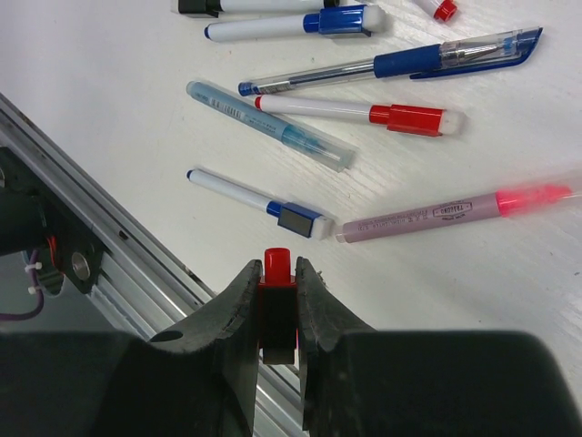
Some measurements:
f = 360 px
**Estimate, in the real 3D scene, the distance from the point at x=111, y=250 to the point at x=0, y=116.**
Around 22.5 centimetres

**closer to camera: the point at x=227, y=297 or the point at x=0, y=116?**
The point at x=227, y=297

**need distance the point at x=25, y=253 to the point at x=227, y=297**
Around 46.4 centimetres

